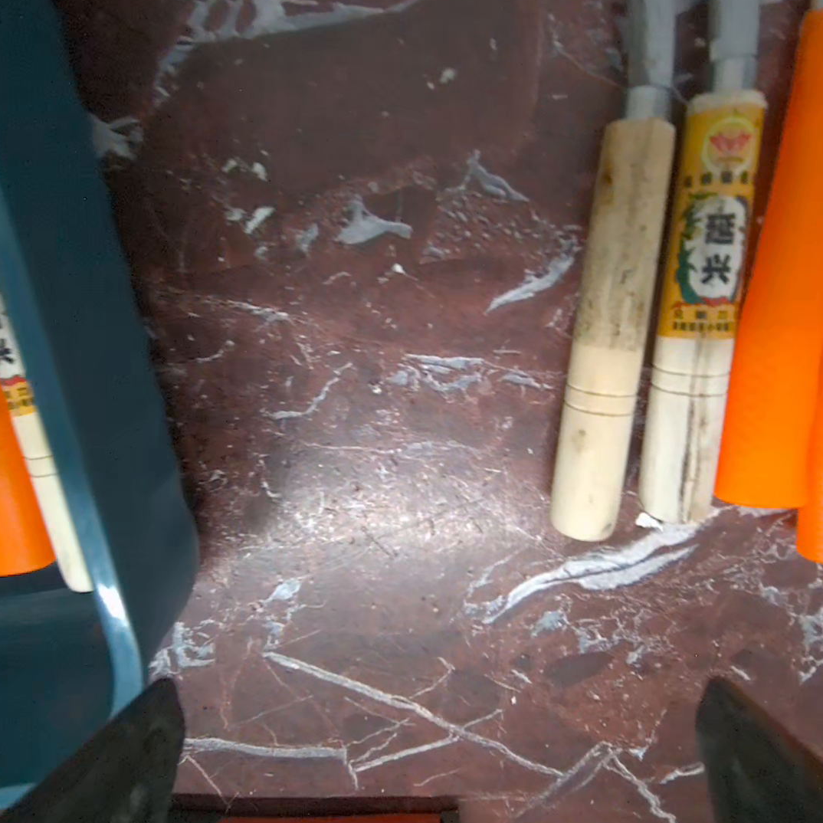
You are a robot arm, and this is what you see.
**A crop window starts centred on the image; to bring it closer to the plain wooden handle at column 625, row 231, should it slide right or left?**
right

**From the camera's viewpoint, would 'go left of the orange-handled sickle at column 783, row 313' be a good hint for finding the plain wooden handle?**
yes

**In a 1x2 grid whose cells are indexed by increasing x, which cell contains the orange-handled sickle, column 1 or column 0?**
column 1

